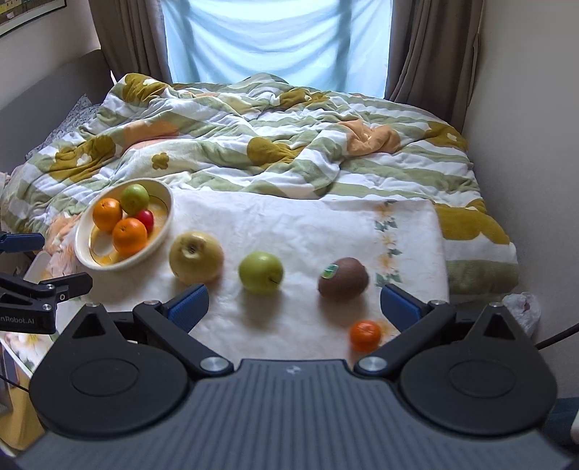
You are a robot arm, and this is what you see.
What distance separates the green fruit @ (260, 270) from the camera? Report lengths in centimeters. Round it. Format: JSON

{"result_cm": 30}

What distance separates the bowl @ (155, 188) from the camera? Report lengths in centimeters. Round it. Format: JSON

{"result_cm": 43}

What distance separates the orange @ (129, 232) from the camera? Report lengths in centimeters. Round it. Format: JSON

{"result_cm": 33}

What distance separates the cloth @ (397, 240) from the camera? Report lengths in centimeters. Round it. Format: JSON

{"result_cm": 38}

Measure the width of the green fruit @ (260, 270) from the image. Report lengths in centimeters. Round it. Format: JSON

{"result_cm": 5}

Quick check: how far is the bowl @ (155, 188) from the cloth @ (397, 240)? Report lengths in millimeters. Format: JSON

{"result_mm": 403}

